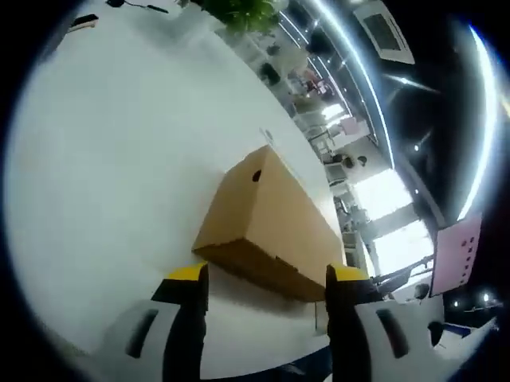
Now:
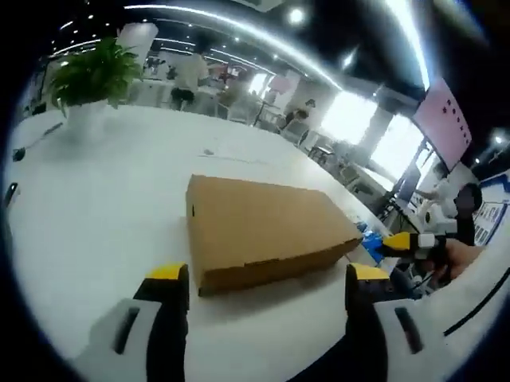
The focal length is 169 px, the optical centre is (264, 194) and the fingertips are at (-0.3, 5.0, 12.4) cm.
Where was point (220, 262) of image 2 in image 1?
[260, 240]
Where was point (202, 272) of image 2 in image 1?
[236, 237]
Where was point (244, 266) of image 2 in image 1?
[275, 258]
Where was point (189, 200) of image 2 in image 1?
[251, 164]
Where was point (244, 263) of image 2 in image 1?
[275, 255]
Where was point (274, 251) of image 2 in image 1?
[297, 261]
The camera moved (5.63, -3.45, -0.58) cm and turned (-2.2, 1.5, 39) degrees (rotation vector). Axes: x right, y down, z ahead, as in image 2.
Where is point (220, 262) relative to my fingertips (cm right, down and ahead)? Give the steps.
Match in image 1: (260, 240)
Lens distortion: small
With the camera's turn undone = (260, 240) rotated by (2.2, -1.5, -39) degrees = (283, 227)
Shift in x = 283 − 220 = 63 px
Pixels from centre = 283 − 264 = 19 px
Depth = (focal length × move right − pixels from centre × move ahead) ÷ shift = (169 × 5.63 − 19 × (-0.58)) ÷ 63 = (951.47 − (-11.02)) ÷ 63 = 962.49 ÷ 63 = 15.3 cm
Right of the camera ≈ -4.3 cm
Down from the camera ≈ 6.7 cm
From the fingertips = (right, down, depth) − fingertips = (-4.3, 6.7, 15.3) − (-0.3, 5.0, 12.4) = (-4.0, 1.7, 2.9) cm
Between the fingers? no
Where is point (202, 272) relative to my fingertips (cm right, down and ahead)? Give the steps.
Match in image 1: (236, 237)
Lens distortion: too large to triangulate
Estimated depth ≈ 13.9 cm
Right of the camera ≈ -5.8 cm
Down from the camera ≈ 7.4 cm
From the fingertips = (right, down, depth) − fingertips = (-5.8, 7.4, 13.9) − (-0.3, 5.0, 12.4) = (-5.5, 2.4, 1.5) cm
Between the fingers? no
